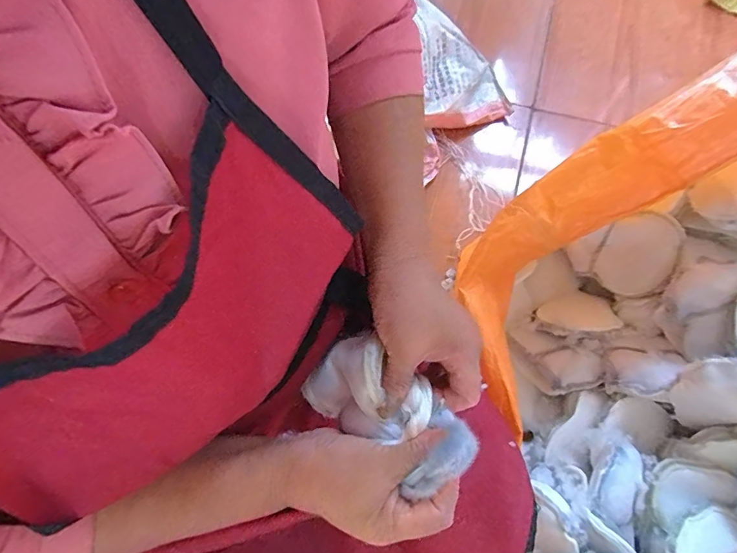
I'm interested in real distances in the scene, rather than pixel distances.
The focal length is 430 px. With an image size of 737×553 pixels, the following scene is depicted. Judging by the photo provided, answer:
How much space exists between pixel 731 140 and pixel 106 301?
63.9 centimetres

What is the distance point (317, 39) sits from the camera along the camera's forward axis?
0.23 m

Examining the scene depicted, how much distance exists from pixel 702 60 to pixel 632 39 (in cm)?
19.2

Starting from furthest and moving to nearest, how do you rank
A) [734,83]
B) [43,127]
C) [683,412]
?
[683,412] → [734,83] → [43,127]

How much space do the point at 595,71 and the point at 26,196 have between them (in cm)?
125.2

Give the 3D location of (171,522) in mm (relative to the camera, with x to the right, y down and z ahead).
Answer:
(-129, 162, 284)

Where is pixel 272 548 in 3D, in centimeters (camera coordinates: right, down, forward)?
(-8.7, 24.6, 38.6)

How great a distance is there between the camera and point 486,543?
41.3 cm

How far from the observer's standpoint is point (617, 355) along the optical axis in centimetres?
68.0

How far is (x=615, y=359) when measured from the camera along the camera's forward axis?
681 mm

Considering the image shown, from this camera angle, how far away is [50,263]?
158mm

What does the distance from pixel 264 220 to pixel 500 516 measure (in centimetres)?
37.4

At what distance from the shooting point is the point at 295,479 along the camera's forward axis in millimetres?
287

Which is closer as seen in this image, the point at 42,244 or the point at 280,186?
the point at 42,244

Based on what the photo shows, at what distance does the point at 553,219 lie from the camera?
1.868ft

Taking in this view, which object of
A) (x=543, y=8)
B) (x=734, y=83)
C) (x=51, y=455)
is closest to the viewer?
(x=51, y=455)

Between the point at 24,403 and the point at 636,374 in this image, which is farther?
the point at 636,374

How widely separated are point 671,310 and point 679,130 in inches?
11.03

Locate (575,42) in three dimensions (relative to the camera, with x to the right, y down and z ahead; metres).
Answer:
(0.527, -0.594, 1.111)

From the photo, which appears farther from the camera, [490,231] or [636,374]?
[636,374]

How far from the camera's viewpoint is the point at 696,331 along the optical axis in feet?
2.04

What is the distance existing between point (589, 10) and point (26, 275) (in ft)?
4.42

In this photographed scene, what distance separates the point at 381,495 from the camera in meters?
0.27
